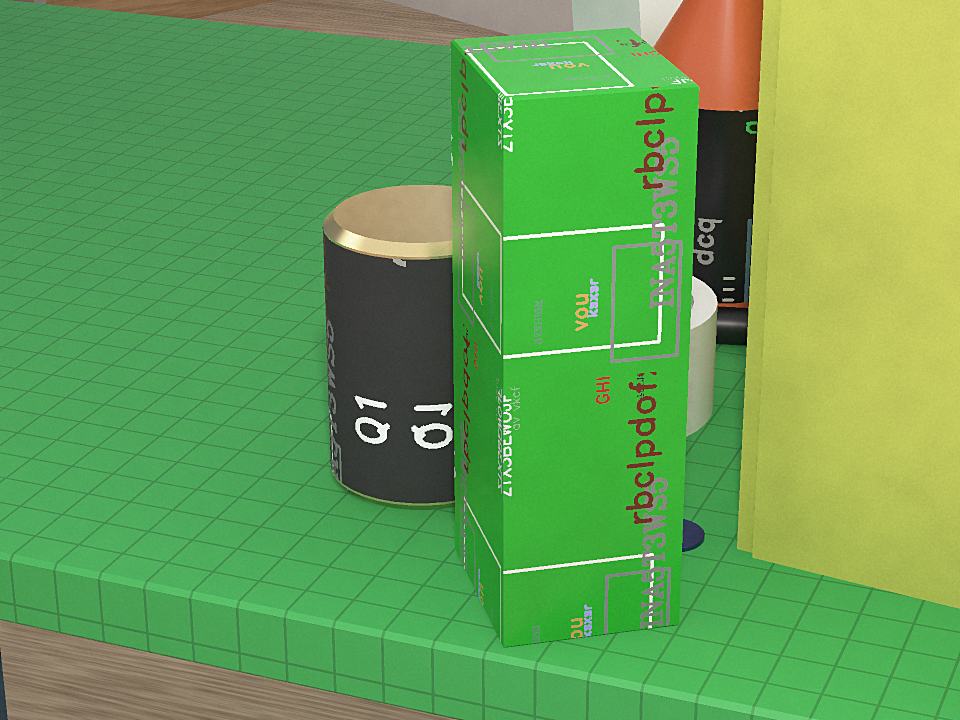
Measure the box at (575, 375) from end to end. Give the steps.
Actual size ≈ 20.8 cm
Edge pixels: (575, 31), (575, 638)
Size in the image = 638 − 31 = 607 px
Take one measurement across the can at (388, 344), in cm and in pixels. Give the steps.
Actual size ≈ 12.4 cm
Edge pixels: (387, 187), (390, 506)
Size in the image = √((390 − 387)² + (506 − 187)²) = 319 px
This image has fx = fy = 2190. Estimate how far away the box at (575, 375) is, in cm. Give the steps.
Distance from the camera = focal length × actual size ÷ size in the image = 2190 × 20.8 ÷ 607 = 75.0 cm
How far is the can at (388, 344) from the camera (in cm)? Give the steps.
Distance from the camera = focal length × actual size ÷ size in the image = 2190 × 12.4 ÷ 319 = 85.1 cm
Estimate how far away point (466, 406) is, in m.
0.771
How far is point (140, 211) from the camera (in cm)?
116.4
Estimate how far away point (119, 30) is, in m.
1.506
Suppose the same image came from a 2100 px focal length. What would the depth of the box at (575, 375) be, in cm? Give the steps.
Distance from the camera = focal length × actual size ÷ size in the image = 2100 × 20.8 ÷ 607 = 72.0 cm
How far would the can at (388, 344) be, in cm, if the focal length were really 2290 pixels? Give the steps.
Distance from the camera = focal length × actual size ÷ size in the image = 2290 × 12.4 ÷ 319 = 89.0 cm
